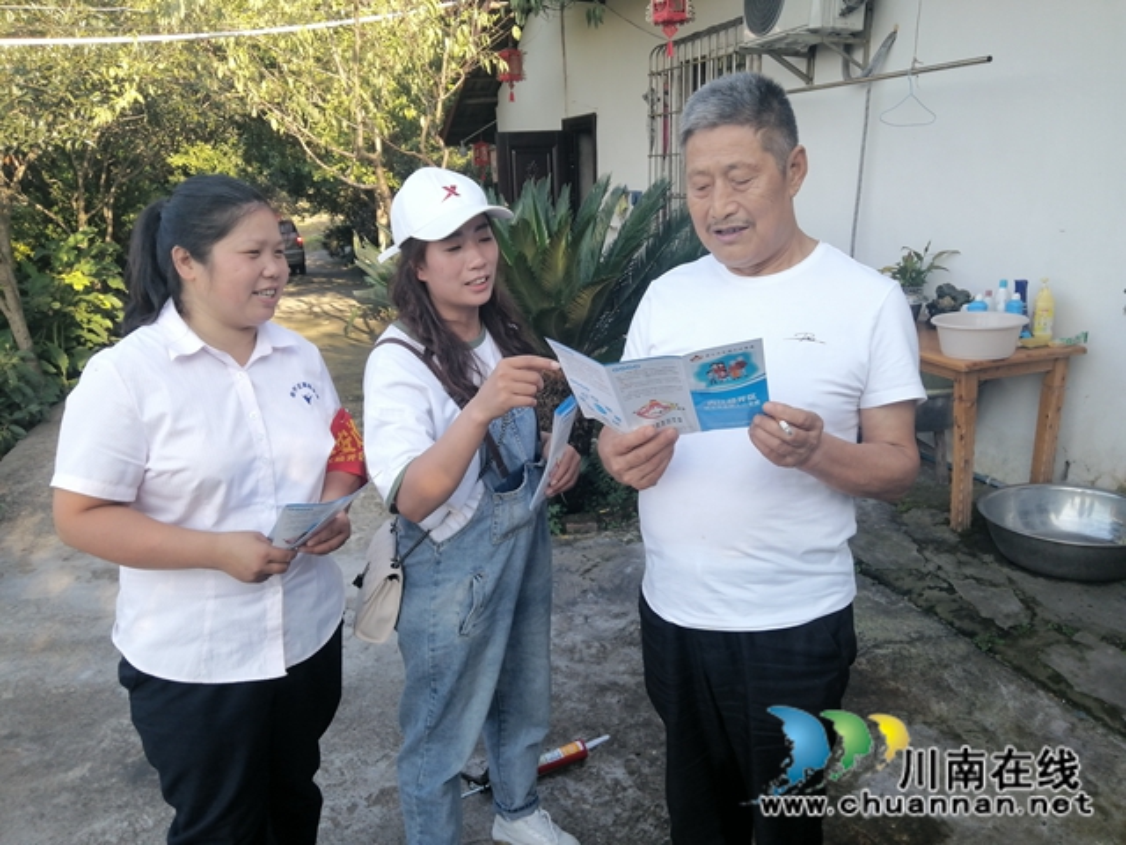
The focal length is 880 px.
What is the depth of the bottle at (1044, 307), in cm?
388.4
